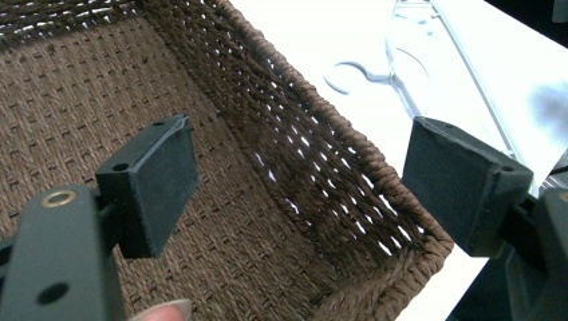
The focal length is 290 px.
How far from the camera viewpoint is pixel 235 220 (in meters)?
0.23

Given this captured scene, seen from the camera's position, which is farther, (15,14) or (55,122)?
(15,14)

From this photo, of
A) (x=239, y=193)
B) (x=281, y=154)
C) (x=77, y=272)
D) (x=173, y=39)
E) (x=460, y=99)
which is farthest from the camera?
(x=460, y=99)

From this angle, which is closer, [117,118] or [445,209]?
[445,209]

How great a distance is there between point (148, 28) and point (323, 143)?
275mm

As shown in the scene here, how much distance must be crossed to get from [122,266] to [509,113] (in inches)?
17.78

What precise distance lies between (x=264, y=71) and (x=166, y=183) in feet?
0.37

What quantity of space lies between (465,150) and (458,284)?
0.682 ft

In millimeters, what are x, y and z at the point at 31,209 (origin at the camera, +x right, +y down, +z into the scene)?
(-58, 11, 66)

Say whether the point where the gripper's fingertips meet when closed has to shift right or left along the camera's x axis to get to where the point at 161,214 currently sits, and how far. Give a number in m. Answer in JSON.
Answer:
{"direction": "left", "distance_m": 0.040}

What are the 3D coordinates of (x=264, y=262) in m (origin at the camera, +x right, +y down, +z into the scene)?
(-0.015, 0.075, 0.215)

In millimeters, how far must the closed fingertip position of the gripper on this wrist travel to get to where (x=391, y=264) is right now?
79

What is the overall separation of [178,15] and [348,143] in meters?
0.21

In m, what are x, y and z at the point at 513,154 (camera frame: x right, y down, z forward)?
(0.257, -0.007, 0.323)

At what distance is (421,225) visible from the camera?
0.412 feet

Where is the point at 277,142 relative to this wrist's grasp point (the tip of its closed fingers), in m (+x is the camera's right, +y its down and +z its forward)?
(-0.009, -0.008, 0.101)

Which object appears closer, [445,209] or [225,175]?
[445,209]

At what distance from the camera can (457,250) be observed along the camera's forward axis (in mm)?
251

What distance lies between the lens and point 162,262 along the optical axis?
0.664 feet

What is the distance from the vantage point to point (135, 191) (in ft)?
0.24

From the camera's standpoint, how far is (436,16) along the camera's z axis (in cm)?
46.4

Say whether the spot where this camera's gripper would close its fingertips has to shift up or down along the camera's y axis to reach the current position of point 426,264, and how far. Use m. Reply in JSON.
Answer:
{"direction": "down", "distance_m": 0.045}

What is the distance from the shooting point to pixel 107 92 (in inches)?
10.65

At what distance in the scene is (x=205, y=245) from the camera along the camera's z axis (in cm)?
21.4

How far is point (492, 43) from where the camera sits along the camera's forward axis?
1.478ft

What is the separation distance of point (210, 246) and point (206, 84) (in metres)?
0.15

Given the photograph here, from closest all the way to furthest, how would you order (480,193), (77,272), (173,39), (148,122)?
1. (77,272)
2. (480,193)
3. (148,122)
4. (173,39)
